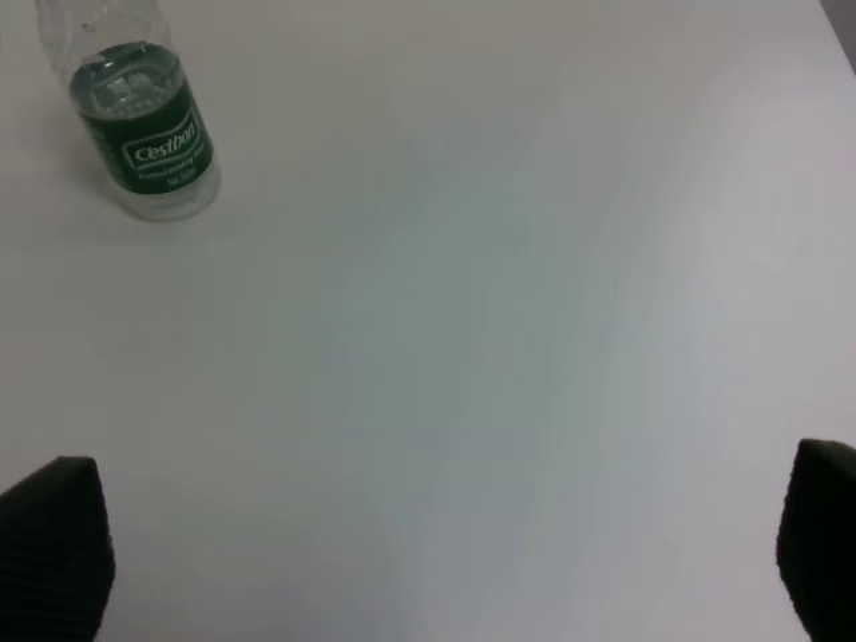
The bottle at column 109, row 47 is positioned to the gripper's left.
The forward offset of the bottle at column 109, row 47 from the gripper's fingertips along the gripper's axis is 28 centimeters.
